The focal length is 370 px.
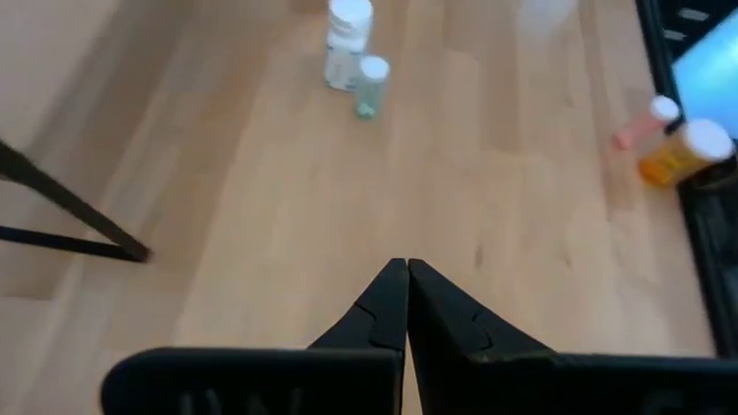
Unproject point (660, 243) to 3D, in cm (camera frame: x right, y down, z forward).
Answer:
(29.7, 3.4, 38.1)

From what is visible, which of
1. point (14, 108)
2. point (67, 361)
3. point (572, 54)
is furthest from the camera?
point (572, 54)

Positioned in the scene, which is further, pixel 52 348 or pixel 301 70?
pixel 301 70

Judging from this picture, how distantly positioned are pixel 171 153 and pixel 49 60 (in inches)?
6.28

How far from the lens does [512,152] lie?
15.60 inches

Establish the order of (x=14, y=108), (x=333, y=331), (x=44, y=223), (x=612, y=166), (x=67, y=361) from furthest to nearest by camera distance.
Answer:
(x=612, y=166) → (x=14, y=108) → (x=44, y=223) → (x=67, y=361) → (x=333, y=331)

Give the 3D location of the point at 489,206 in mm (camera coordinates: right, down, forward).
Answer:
(115, -4, 367)

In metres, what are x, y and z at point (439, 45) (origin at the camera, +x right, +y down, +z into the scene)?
(0.080, -0.196, 0.440)

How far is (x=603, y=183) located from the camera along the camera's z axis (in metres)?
0.399

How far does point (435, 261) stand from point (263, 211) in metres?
0.160

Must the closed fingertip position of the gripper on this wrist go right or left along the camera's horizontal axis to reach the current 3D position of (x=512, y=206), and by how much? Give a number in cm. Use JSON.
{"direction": "right", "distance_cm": 12.9}

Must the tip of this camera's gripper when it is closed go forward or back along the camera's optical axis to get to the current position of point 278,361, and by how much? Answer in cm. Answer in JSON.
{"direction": "back", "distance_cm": 7.4}

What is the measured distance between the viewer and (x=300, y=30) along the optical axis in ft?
1.370

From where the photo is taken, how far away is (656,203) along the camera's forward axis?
39.9cm

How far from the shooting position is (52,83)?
1.144 ft

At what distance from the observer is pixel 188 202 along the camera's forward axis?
1.068ft

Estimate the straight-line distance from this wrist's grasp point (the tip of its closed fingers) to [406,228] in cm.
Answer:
23.7

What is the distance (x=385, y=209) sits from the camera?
0.350m

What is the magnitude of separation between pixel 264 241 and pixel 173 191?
0.093 m

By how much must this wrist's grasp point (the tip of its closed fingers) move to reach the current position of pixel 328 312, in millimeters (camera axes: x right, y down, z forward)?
(-47, 65, 198)

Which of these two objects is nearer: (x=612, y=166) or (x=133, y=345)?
(x=133, y=345)

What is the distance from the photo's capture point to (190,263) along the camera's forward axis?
0.306m

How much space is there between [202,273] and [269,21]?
28.8 centimetres

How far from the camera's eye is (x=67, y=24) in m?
0.375

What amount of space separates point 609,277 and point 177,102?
452 mm

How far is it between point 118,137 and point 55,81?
8.9 cm

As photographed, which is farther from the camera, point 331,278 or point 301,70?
point 301,70
